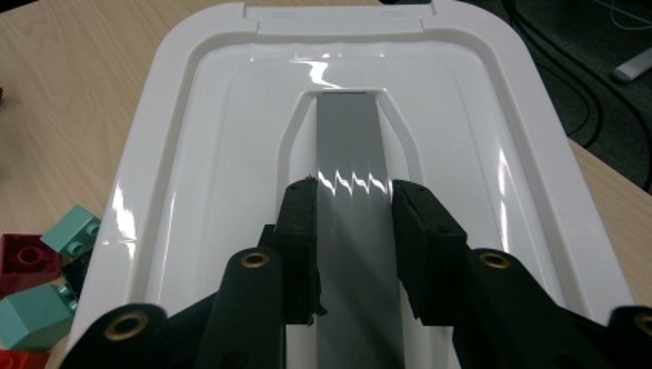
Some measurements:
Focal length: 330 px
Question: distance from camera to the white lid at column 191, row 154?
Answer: 0.165 m

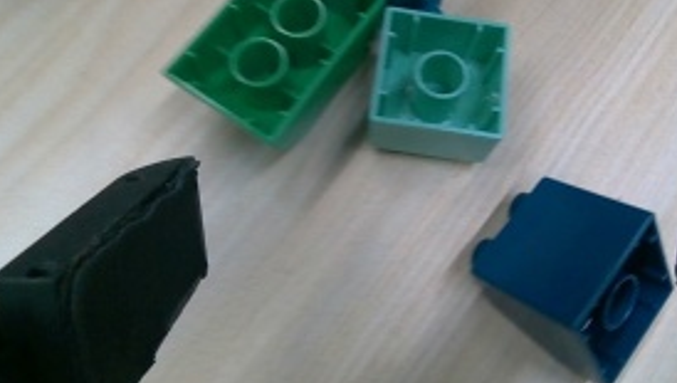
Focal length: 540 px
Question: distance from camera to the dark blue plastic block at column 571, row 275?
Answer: 0.110 m

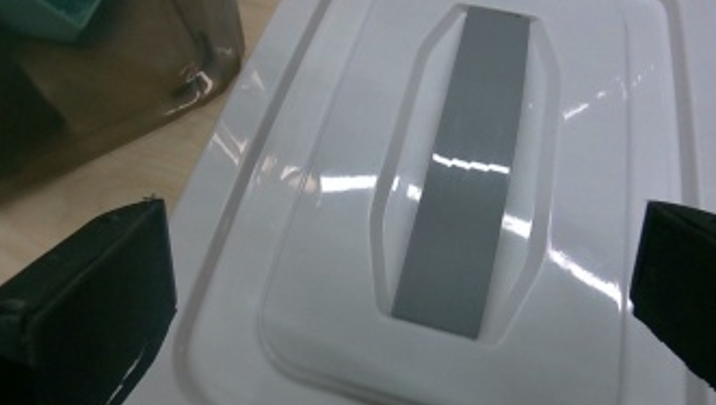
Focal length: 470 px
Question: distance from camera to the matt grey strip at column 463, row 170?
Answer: 0.148 m

